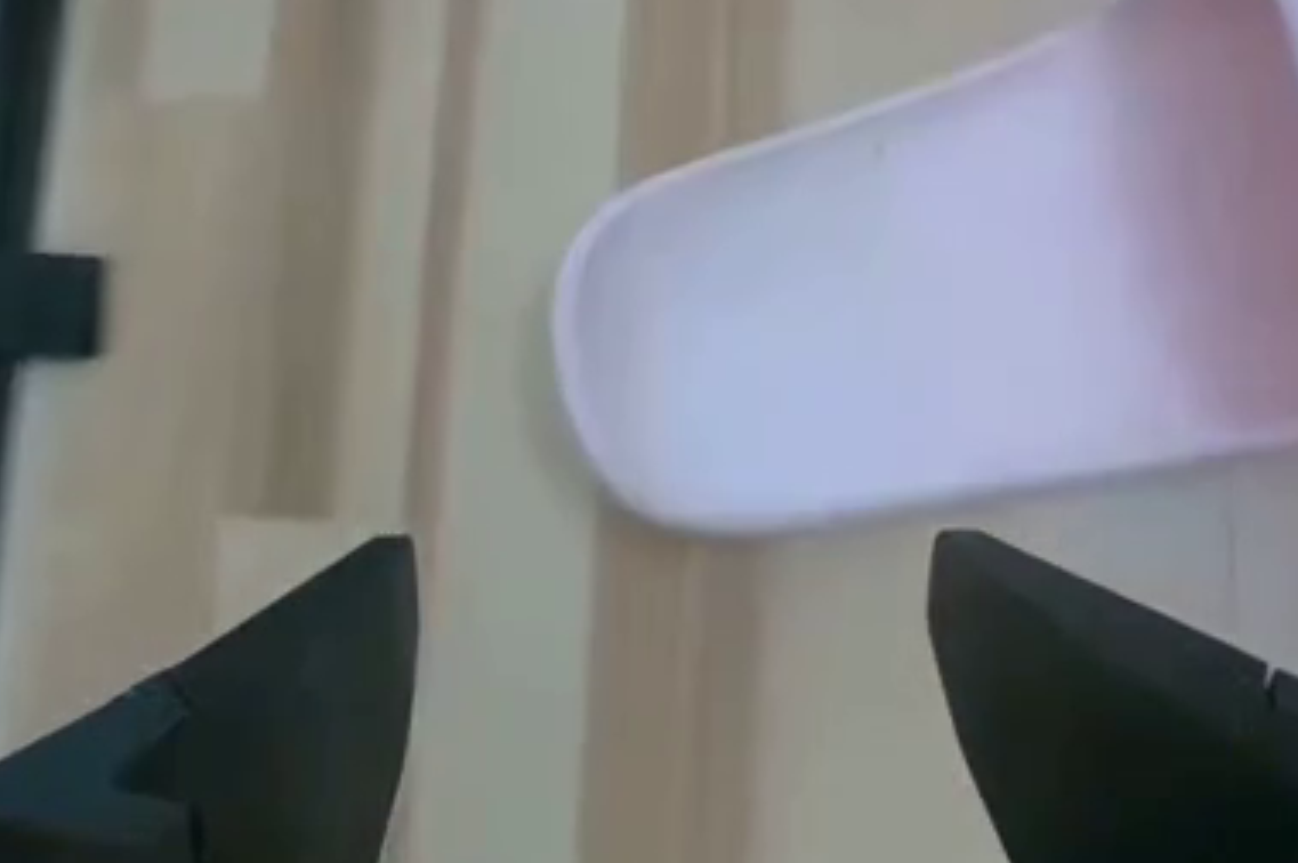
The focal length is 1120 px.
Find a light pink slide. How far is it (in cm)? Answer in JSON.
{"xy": [1265, 220], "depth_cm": 19.3}
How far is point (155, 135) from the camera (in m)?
0.27
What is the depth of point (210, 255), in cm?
26.5
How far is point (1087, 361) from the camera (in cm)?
21.4
